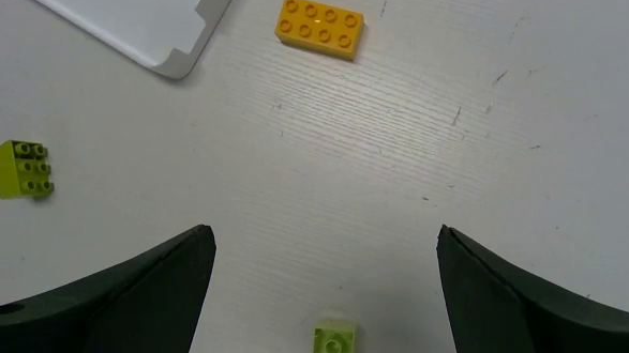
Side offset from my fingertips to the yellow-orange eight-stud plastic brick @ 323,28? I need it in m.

0.011 m to the left, more or less.

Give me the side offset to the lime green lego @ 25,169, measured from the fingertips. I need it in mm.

Around 261 mm to the left.

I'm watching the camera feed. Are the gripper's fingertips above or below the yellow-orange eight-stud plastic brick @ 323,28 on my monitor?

The gripper's fingertips appear below the yellow-orange eight-stud plastic brick @ 323,28 in the image.

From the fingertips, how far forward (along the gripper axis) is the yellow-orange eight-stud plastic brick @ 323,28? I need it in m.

About 0.217 m, forward only.

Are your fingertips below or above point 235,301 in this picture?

The fingertips appear above point 235,301 in the picture.

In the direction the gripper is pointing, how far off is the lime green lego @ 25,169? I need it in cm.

Close to 14.9 cm.

